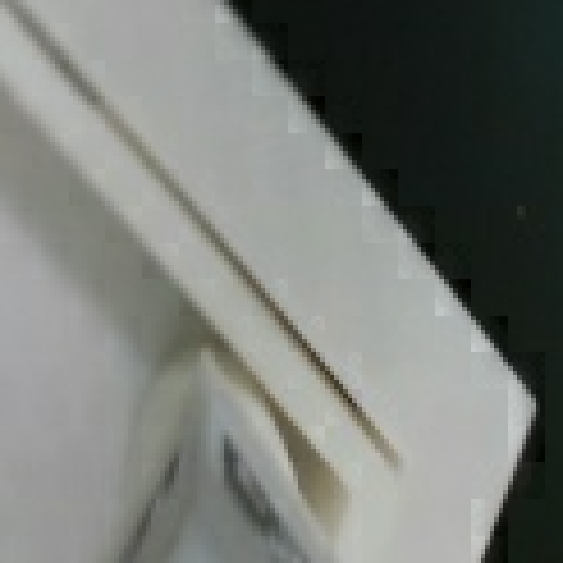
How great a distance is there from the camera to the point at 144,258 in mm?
151

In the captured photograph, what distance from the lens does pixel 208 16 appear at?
12.5 cm

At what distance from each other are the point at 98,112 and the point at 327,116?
5.6 centimetres

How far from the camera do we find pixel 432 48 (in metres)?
0.163

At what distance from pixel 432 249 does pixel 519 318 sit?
0.93 inches

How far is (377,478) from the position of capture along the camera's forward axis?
13.8cm

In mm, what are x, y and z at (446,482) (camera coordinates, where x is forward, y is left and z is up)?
(140, -32, -22)

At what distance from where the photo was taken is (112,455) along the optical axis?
0.153 m

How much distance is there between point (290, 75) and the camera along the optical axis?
0.158 meters

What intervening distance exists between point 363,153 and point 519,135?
0.037m

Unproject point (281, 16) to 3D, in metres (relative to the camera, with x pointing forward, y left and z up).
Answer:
(0.156, 0.000, 0.032)

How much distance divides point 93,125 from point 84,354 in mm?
38

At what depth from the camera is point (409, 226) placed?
0.542 ft

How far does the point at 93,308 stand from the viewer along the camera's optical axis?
0.150m

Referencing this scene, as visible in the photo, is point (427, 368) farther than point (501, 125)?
No

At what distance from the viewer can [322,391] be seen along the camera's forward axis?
0.441ft

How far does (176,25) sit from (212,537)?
0.225ft

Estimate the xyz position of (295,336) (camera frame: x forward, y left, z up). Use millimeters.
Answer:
(133, -3, -6)

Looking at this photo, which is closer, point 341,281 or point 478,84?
point 341,281

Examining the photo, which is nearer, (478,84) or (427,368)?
(427,368)
